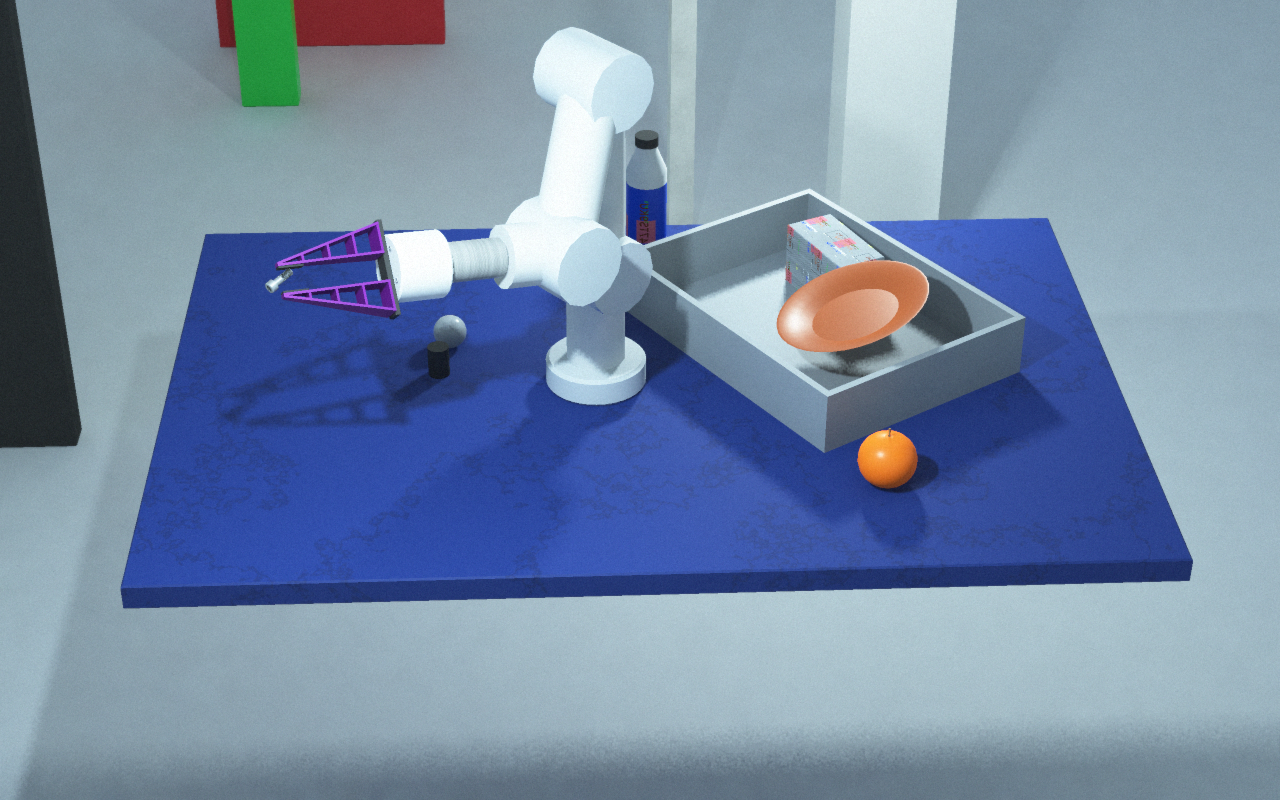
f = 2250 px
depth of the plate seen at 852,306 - 8.7 feet
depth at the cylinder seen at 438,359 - 8.7 feet
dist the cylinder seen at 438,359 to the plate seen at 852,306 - 1.6 feet
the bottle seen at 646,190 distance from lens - 9.4 feet
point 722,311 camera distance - 9.1 feet
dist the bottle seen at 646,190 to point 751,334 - 0.8 feet
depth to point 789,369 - 8.3 feet
